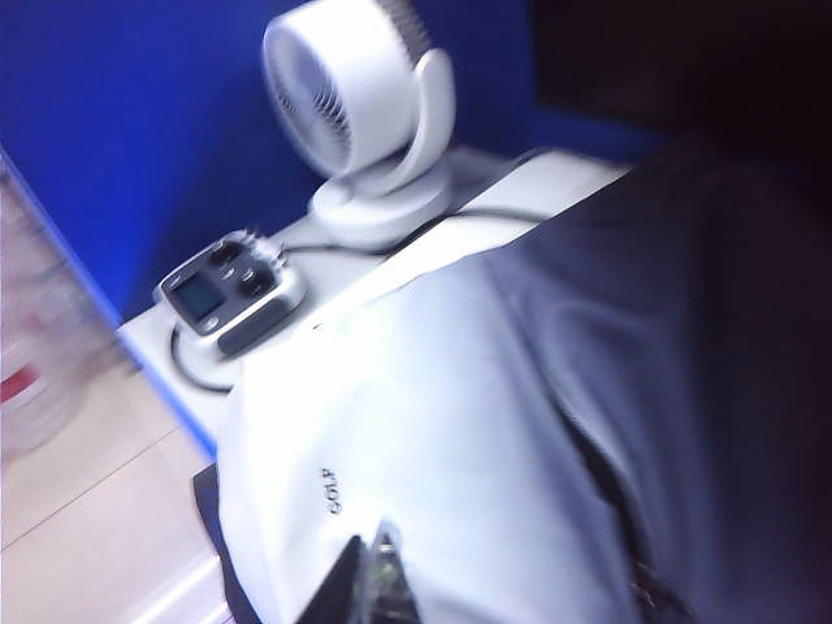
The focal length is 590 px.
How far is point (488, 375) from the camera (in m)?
0.378
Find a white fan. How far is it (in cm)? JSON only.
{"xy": [359, 83], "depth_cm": 69.8}
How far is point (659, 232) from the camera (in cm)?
37.7
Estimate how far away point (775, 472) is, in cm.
29.9
